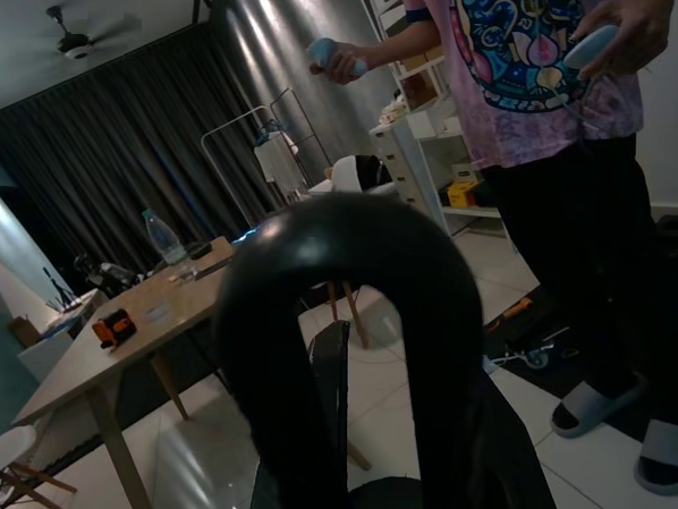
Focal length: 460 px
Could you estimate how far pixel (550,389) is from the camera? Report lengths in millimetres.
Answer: It's 1369 mm away.
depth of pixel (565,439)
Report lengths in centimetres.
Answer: About 121.1 cm from the camera.
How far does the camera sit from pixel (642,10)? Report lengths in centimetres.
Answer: It's 55.0 cm away.
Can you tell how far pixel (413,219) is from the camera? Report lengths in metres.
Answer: Approximately 0.057 m.
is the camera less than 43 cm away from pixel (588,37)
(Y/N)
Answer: N
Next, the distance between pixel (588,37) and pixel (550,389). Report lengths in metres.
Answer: ~1.082 m
